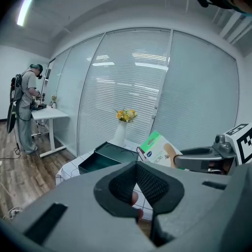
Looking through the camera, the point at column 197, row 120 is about 0.574m away.
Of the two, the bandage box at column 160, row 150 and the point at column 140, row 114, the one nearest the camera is the bandage box at column 160, row 150.
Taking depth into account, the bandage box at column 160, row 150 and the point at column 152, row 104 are 0.652m apart.
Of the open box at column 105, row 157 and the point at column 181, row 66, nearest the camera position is the open box at column 105, row 157.
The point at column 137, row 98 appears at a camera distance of 0.774m.
